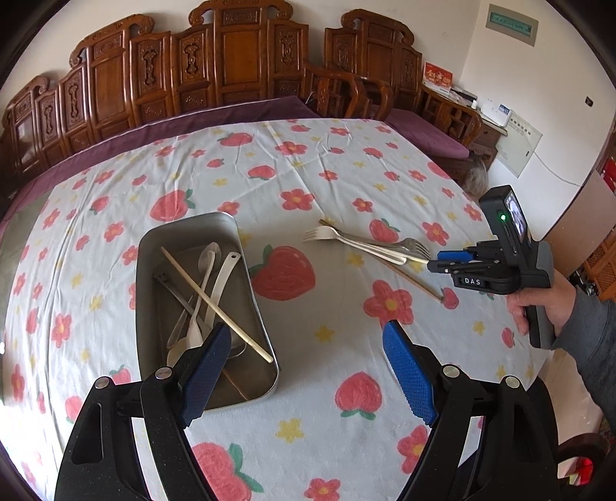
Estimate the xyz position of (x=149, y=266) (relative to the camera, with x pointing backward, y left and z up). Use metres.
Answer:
(-0.240, 0.190, -0.004)

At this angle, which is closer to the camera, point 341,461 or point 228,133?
point 341,461

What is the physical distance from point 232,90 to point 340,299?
117.6 cm

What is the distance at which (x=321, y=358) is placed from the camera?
0.232 meters

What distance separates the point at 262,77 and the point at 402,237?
1120 millimetres

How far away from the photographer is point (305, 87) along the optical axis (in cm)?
98.6

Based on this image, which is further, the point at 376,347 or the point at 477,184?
the point at 477,184

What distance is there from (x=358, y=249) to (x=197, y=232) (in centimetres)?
21.5

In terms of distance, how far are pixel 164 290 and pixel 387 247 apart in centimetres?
30.2

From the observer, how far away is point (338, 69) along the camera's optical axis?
95.4 cm

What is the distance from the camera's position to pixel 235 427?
0.179m

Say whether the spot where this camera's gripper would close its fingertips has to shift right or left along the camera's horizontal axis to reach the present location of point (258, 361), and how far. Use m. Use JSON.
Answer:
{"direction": "left", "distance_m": 0.050}

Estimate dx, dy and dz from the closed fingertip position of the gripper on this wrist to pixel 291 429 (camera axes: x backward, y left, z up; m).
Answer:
(-0.055, 0.015, -0.124)

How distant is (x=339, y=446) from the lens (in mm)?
178

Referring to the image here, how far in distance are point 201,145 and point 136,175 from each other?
16.7 cm

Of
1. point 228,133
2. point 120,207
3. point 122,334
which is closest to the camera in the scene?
point 122,334

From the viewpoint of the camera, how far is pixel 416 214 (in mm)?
388

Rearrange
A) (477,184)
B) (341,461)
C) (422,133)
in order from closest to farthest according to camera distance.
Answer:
(341,461), (422,133), (477,184)

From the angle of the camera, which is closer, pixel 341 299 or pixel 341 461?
pixel 341 461

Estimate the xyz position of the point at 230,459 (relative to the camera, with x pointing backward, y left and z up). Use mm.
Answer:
(-158, 74, -187)

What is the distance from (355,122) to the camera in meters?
0.627

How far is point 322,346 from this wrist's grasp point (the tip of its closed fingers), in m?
0.123

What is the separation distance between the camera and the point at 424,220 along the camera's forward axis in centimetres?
38.3

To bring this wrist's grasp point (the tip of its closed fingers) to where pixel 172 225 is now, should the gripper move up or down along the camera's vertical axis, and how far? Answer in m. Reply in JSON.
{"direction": "up", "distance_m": 0.079}

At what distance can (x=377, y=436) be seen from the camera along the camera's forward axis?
0.185 meters

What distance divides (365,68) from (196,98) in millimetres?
953

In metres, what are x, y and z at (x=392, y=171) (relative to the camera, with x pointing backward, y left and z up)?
(-0.468, -0.186, 0.199)
